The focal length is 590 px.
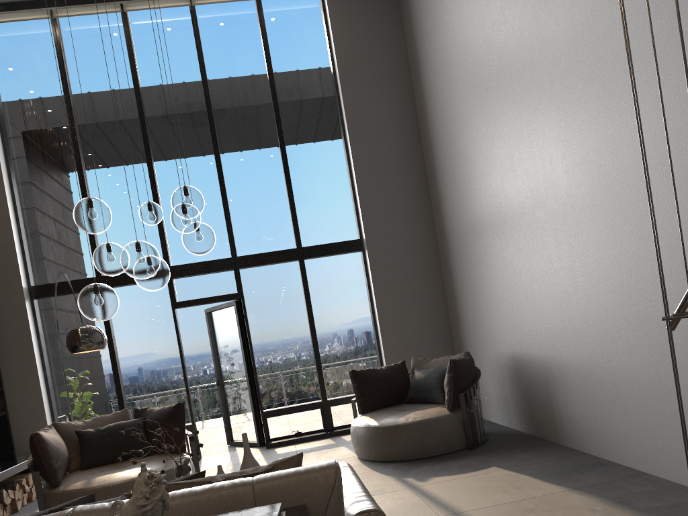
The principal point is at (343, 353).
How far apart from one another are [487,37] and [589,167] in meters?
2.05

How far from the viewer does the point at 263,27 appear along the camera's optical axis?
7659mm

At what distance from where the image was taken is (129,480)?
4.97 metres

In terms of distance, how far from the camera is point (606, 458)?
4560 millimetres

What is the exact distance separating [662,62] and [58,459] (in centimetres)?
534

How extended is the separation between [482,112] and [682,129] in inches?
111

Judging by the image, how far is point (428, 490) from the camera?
14.8ft

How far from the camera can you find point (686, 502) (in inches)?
134

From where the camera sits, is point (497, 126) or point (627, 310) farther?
point (497, 126)

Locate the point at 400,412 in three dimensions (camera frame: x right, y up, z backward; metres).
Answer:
(0.57, -0.60, -5.97)

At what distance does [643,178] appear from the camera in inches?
142

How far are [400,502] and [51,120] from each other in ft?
21.5

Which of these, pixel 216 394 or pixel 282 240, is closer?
pixel 282 240

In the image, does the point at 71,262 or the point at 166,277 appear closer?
the point at 166,277

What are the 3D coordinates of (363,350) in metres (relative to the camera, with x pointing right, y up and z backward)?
(0.27, 0.05, -7.97)

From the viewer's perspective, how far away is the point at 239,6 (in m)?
7.73

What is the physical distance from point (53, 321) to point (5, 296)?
608 mm

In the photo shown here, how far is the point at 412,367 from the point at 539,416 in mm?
1671

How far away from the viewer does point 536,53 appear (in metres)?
4.59

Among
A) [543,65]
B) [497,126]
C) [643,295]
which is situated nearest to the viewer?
[643,295]

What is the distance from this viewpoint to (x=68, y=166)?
7.48m

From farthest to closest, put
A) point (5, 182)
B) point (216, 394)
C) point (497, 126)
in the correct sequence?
point (216, 394)
point (5, 182)
point (497, 126)

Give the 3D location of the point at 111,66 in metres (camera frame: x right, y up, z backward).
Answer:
(-2.98, 3.68, -7.53)
